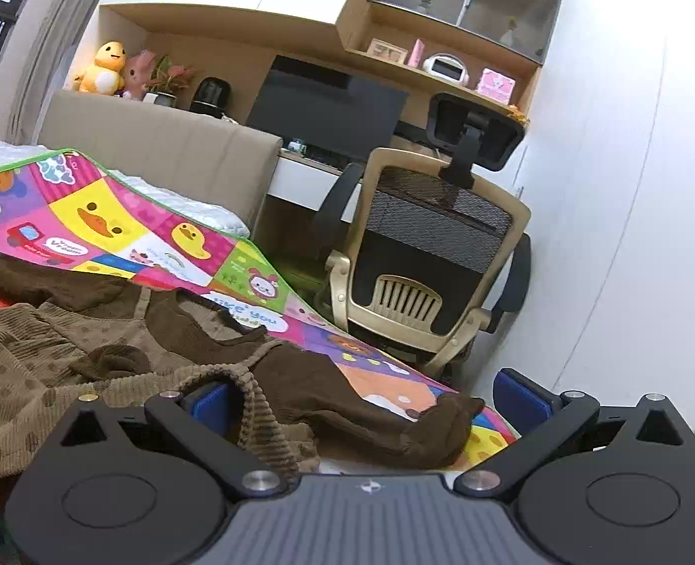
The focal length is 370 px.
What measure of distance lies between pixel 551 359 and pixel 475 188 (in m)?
0.445

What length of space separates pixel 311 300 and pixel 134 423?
141.9cm

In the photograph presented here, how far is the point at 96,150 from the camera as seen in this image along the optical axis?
1.309m

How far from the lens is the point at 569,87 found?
3.309ft

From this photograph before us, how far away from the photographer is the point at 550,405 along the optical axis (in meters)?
0.084

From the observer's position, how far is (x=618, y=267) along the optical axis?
560 millimetres

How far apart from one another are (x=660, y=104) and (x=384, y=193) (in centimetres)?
73.0

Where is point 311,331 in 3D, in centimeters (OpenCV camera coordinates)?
(-5.9, 8.0, 60.7)

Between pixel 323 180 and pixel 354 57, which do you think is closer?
pixel 323 180

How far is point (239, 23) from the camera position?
139.8cm

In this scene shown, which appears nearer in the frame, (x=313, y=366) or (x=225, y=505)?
(x=225, y=505)

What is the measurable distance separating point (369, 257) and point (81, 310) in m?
0.800

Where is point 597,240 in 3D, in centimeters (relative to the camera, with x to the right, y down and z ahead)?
(53.0, -9.0, 65.9)

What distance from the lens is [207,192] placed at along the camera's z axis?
1.313 m

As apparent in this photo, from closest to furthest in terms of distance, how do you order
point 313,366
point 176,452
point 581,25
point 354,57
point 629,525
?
point 629,525 < point 176,452 < point 313,366 < point 581,25 < point 354,57

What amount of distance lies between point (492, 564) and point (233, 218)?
1.305 meters

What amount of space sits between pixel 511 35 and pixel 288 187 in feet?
4.534

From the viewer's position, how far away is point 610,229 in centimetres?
61.9

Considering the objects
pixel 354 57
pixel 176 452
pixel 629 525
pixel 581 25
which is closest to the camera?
pixel 629 525

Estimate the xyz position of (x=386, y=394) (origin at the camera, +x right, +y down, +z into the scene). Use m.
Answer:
(0.051, 0.150, 0.481)

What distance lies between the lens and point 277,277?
1.015 meters

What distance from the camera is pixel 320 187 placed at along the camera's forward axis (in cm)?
135.4

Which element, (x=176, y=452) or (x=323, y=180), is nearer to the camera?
(x=176, y=452)
